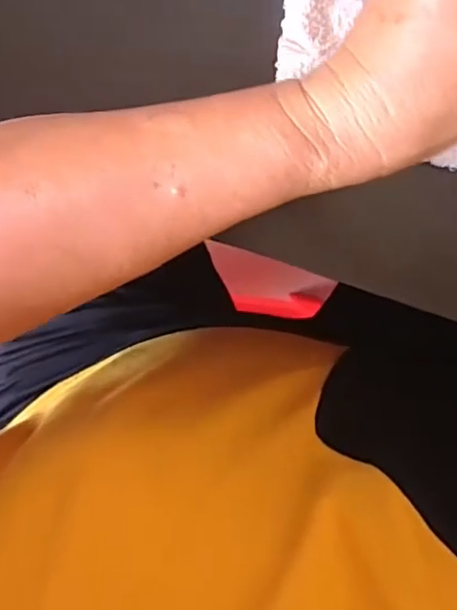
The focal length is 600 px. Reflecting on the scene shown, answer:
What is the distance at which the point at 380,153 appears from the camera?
20.1cm

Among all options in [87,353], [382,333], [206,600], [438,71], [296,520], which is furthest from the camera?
[382,333]

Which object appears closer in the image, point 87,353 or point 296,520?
point 296,520

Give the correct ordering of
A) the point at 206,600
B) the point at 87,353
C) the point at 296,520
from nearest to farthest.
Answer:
the point at 206,600, the point at 296,520, the point at 87,353

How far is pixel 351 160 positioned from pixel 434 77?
0.131 ft

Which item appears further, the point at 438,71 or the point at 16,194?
the point at 16,194

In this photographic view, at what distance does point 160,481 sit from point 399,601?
0.089 m

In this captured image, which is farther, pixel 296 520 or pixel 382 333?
pixel 382 333

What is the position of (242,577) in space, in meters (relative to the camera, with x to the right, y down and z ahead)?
(0.005, 0.082, 0.217)

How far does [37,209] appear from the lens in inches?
8.24

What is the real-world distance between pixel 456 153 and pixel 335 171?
0.101 m

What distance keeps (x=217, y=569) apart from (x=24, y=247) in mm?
124

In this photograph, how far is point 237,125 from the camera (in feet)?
0.664

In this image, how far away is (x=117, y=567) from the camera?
205mm

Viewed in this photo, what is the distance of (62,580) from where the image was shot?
19.6 cm

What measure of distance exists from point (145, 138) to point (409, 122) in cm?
9.3

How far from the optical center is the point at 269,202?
0.216 meters

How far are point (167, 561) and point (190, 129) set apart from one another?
0.459 ft

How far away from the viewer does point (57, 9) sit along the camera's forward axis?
0.270 metres

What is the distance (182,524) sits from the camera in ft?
0.740

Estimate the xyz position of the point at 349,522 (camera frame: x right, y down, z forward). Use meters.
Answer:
(0.045, 0.075, 0.246)

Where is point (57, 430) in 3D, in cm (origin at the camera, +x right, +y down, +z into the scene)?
(-7.3, 4.9, 27.9)

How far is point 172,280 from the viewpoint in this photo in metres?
0.481
